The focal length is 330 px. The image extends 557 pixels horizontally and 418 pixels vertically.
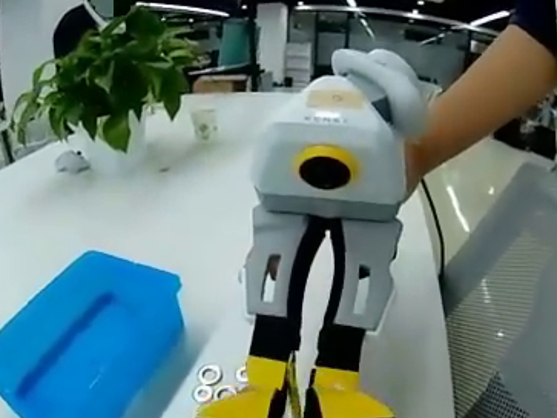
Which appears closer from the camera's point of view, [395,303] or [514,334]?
[514,334]

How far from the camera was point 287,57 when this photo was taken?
608.1 centimetres

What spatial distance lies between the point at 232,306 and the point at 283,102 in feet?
4.090

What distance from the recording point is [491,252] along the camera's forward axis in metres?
0.276

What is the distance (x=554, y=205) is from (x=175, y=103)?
0.649 metres

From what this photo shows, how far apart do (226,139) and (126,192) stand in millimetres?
353

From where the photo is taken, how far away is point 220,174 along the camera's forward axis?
0.601 m

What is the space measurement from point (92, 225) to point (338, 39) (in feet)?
21.203

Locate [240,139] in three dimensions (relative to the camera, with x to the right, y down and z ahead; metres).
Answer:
(-0.099, -0.181, 0.820)

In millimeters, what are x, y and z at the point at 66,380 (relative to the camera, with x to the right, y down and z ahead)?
(-182, 138, 203)

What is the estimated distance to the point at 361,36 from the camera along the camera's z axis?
18.368 feet

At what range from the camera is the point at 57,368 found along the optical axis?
0.212m

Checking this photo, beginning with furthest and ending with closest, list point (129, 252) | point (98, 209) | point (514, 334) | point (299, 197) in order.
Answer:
point (98, 209)
point (129, 252)
point (514, 334)
point (299, 197)

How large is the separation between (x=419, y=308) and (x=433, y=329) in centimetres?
3.0

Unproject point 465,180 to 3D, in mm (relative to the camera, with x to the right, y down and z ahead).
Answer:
(1831, -319, 2813)

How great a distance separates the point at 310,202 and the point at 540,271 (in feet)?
0.684

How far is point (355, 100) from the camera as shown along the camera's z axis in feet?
0.450

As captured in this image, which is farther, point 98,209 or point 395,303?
point 98,209

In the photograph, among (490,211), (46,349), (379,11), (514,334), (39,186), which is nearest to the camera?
(514,334)

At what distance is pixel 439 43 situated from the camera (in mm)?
5097

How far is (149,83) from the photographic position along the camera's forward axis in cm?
54.3

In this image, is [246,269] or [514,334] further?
[514,334]

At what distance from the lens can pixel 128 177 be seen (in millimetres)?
610
